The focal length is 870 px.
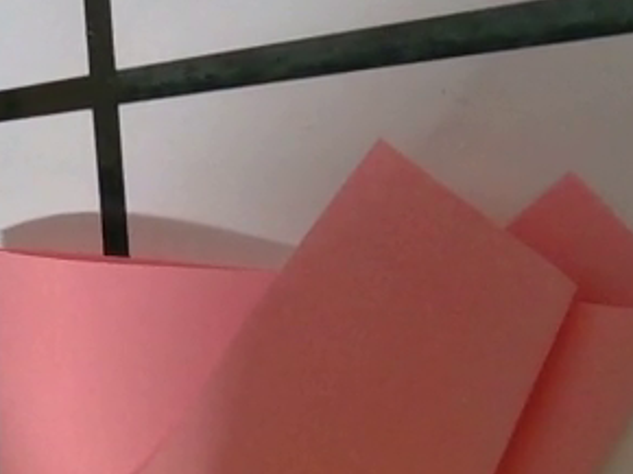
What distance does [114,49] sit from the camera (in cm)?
10.1

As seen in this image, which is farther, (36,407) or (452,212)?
(36,407)

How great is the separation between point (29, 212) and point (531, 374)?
0.064 meters

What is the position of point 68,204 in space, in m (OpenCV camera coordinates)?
(-0.031, -0.004, 0.105)

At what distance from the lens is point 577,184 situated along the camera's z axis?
8.1 centimetres

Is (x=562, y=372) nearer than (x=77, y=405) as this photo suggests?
Yes

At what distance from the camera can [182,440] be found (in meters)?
0.096

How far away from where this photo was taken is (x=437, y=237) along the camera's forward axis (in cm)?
8.5

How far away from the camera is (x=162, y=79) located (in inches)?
3.87

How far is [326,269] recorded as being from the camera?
8.9cm

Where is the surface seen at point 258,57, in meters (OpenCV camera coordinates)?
(-0.006, -0.019, 0.093)

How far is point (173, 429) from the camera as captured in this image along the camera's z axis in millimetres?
97

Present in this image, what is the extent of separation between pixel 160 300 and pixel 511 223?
3.9 cm

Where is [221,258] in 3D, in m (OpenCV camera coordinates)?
(-0.011, 0.002, 0.097)

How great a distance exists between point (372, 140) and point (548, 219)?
18 millimetres

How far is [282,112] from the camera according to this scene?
0.092 meters

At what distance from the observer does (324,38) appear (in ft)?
0.295

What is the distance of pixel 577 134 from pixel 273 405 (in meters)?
0.039

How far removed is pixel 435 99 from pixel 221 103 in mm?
23

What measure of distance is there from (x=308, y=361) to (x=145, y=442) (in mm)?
25

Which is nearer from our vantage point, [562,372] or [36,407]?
[562,372]
